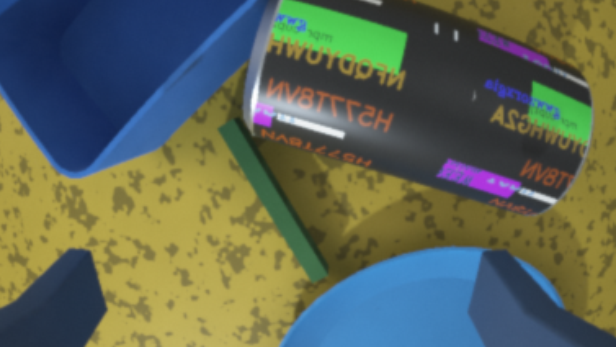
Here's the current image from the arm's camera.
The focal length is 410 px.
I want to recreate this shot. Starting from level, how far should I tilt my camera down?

approx. 78°

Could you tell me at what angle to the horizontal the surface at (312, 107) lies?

approx. 28°

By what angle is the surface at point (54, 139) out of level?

approx. 90°

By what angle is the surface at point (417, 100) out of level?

approx. 7°

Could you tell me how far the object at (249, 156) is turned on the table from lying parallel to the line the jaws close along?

approx. 60°

